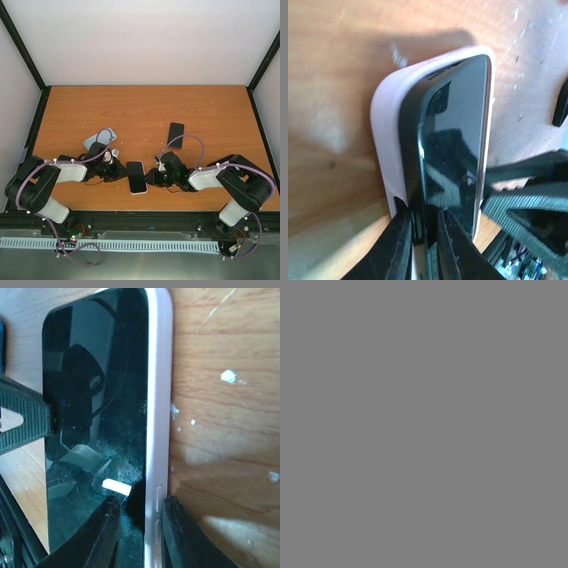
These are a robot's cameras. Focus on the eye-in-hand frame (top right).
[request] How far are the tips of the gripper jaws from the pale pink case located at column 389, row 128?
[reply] 5 cm.
